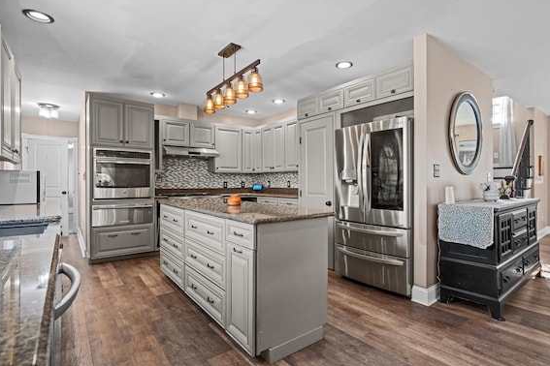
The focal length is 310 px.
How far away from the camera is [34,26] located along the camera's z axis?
282 cm

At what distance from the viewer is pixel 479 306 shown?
106 inches

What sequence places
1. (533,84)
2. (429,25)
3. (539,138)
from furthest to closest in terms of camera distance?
1. (539,138)
2. (533,84)
3. (429,25)

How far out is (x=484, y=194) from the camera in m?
3.03

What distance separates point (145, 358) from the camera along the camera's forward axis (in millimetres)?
1982

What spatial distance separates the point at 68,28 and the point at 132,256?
3021 millimetres

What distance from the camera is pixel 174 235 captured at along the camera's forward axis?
317 cm

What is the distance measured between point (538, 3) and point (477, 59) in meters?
1.00

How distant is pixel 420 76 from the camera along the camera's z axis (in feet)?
9.16

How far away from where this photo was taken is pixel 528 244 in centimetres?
309

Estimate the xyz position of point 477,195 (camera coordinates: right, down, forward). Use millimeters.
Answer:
(2405, 145, 3573)

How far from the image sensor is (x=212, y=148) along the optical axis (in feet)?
18.6

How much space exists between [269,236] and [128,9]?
2120mm

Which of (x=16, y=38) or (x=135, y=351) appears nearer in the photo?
(x=135, y=351)

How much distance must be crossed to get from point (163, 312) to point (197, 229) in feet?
2.53

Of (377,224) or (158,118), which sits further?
(158,118)

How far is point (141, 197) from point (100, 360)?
295 centimetres

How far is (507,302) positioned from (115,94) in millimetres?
5621

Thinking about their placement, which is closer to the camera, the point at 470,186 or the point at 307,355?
the point at 307,355

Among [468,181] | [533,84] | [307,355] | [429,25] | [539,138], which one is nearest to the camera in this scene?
[307,355]

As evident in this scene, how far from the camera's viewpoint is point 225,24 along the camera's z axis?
2.74 metres

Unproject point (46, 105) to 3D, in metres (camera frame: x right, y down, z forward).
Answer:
(-3.83, -1.31, 5.39)

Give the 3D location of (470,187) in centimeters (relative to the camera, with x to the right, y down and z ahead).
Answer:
(222, 5, 342)
